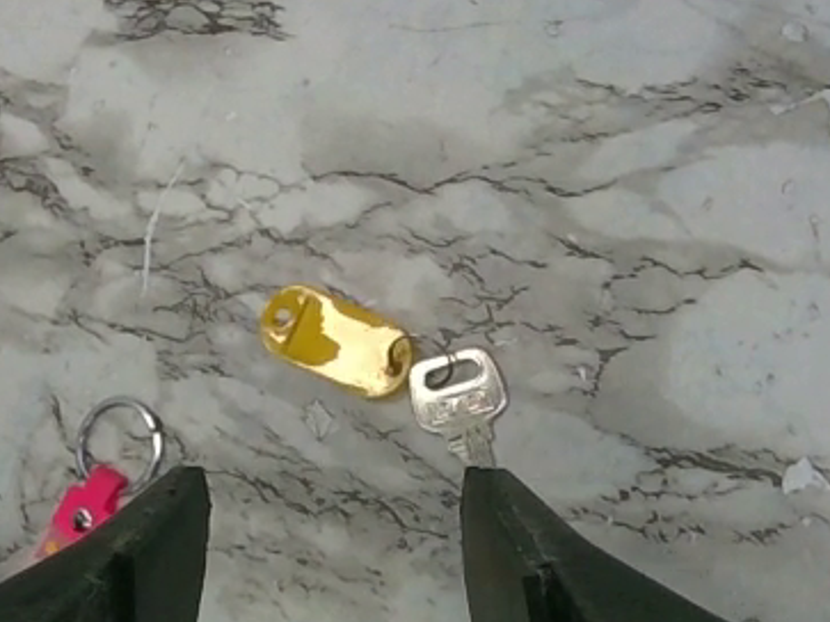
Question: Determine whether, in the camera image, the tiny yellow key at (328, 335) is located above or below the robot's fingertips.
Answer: Above

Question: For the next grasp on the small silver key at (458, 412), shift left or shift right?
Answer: right

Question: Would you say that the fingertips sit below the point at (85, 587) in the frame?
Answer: No

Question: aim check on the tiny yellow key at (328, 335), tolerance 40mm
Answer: No

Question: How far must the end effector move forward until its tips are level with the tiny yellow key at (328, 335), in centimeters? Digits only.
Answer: 8.6

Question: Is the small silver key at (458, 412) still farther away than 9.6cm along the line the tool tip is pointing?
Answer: No

